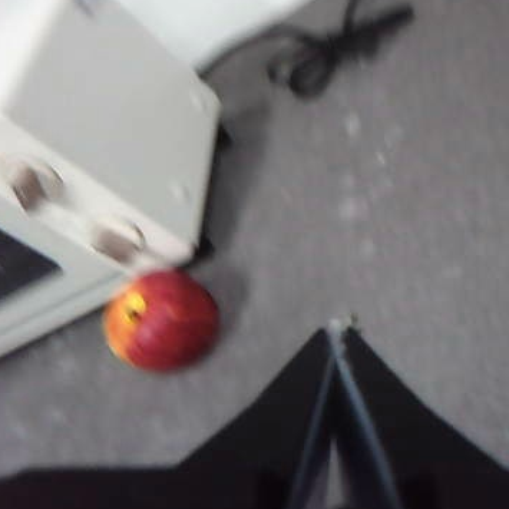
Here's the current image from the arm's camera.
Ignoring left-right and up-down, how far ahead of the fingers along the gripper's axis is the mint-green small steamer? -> Not in this picture
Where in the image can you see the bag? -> Not in frame
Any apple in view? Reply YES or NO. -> YES
